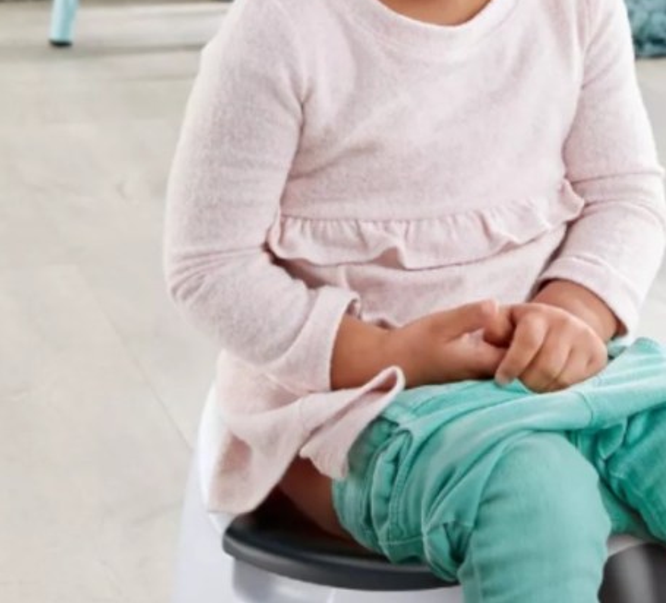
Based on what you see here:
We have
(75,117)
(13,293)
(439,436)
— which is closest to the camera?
(439,436)

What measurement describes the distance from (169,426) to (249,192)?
65 centimetres

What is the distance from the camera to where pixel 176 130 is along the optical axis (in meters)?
2.77

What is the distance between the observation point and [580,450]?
1.17 metres

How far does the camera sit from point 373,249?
1.24m

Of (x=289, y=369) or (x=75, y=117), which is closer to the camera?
(x=289, y=369)

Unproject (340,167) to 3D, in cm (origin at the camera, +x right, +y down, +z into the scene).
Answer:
(0, -7, 124)

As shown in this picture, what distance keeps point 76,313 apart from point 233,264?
928mm

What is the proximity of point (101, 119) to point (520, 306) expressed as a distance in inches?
66.5

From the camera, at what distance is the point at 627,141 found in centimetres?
131

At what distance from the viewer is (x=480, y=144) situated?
126cm

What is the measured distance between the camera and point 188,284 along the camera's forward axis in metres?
1.22

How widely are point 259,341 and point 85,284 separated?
102 cm

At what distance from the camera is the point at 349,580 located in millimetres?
1169

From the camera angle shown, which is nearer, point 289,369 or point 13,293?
point 289,369

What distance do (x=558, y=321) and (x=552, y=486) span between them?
10 cm

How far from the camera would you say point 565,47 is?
4.23 feet

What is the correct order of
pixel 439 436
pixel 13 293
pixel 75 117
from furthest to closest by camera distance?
pixel 75 117, pixel 13 293, pixel 439 436

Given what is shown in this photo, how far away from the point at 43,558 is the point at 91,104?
1371mm

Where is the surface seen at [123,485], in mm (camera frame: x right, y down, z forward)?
(-149, 131, 1726)

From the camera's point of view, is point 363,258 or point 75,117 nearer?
point 363,258

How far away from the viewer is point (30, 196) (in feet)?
8.24

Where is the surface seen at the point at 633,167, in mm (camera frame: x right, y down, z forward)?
(164, -73, 1307)
